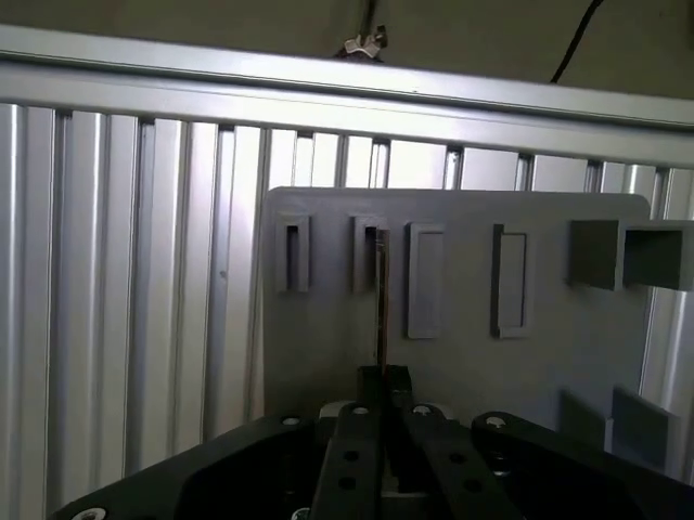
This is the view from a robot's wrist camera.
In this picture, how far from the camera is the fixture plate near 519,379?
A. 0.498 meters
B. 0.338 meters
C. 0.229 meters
C
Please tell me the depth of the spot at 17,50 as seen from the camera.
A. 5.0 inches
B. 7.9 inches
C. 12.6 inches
B
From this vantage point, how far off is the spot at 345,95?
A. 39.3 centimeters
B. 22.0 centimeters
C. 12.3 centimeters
B
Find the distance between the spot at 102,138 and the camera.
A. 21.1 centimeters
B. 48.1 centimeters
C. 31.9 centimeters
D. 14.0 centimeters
A
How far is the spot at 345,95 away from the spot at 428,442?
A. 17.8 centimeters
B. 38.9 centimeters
A
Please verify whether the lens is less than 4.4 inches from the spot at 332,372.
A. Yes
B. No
B
